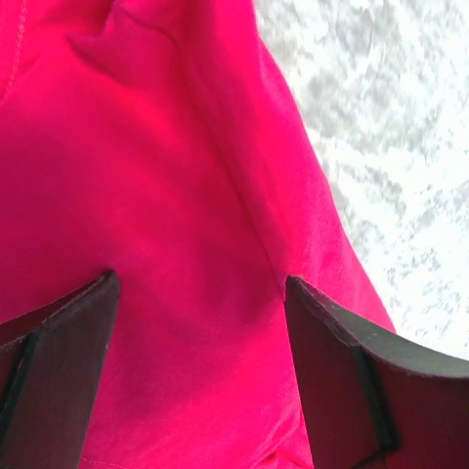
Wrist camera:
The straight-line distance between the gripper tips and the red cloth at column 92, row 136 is 2.6 inches.
